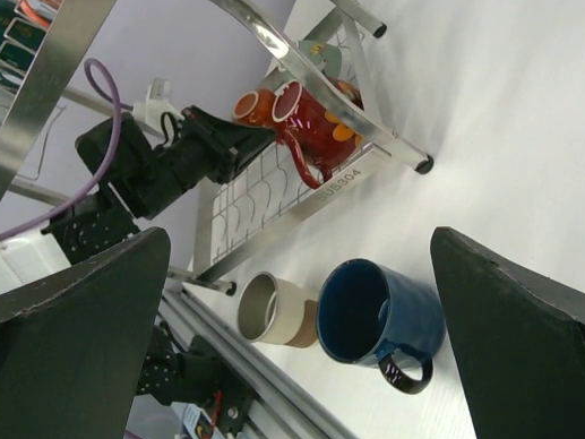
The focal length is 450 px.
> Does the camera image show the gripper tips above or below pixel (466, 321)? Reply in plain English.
The gripper tips appear above pixel (466, 321) in the camera image.
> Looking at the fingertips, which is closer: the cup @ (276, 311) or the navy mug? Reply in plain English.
The navy mug sits closer.
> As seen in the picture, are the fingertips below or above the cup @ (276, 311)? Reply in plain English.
The fingertips appear above the cup @ (276, 311) in the picture.
